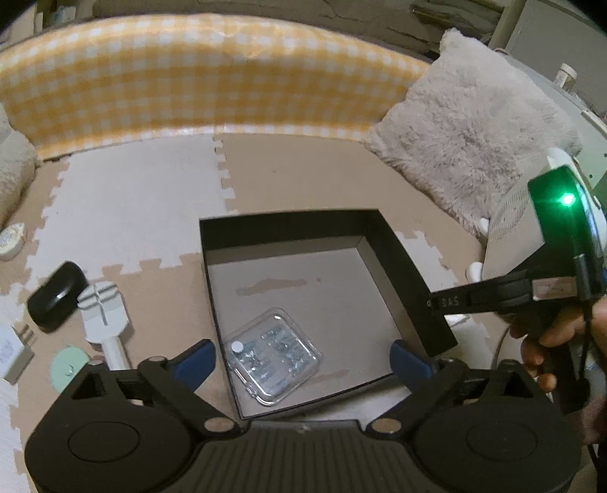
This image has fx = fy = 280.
the spot at (356,185) range from camera: 18 inches
the spot at (358,212) depth estimate: 12 inches
less depth (the spot at (84,330) vs the spot at (362,125)): The spot at (84,330)
viewer distance to the spot at (161,170): 15 inches
the spot at (346,363) camera range: 10 inches
sensor-to-spot at (123,364) distance: 7 inches
